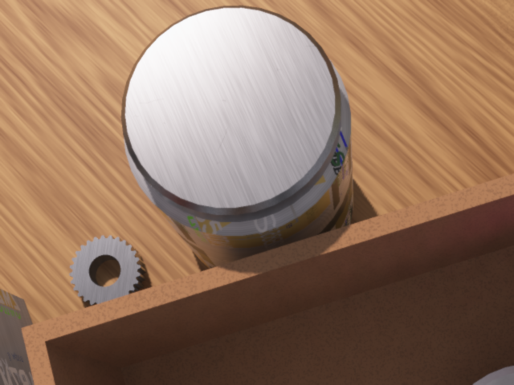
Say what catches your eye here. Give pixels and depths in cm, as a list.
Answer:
- gear (95, 258): 47.0 cm

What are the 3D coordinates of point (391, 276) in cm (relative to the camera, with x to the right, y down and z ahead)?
(5.9, 3.7, 44.3)

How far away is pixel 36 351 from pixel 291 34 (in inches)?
5.57

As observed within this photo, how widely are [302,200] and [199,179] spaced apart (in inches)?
1.49

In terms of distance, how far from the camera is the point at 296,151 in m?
0.338

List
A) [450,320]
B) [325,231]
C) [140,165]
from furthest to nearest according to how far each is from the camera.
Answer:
[450,320] > [325,231] > [140,165]

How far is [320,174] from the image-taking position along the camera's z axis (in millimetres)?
343

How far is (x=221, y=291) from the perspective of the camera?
361mm

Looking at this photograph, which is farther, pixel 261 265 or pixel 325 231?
pixel 325 231

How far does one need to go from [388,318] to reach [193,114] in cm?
16.4

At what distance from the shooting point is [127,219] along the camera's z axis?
48.6cm

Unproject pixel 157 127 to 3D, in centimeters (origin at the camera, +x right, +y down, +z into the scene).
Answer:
(-3.4, -2.2, 34.5)

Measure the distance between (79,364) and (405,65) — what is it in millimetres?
216

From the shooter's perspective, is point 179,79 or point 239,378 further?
point 239,378

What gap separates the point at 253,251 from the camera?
38.1 cm

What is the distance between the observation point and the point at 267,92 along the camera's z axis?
0.344 metres

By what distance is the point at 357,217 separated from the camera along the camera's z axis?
47.5cm

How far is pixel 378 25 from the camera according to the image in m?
0.498
